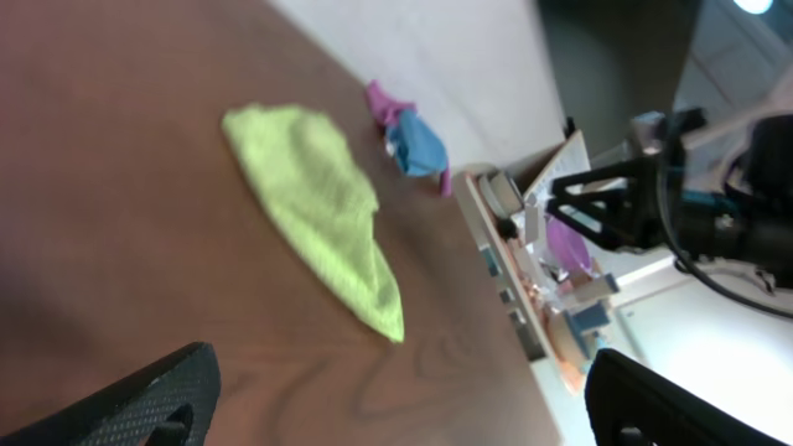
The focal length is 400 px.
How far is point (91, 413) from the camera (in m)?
0.061
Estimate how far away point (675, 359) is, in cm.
295.5
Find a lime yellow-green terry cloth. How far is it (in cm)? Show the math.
Position in the image: (310, 183)
Edges: (266, 108), (399, 341)
Apparent size = sqrt((399 - 266)**2 + (341 - 108)**2) = 268 px
Actual size ~ 28.2 cm
Distance = focal length * actual size / apparent size = 400 * 28.2 / 268 = 42.1 cm
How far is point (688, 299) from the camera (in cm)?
303.1
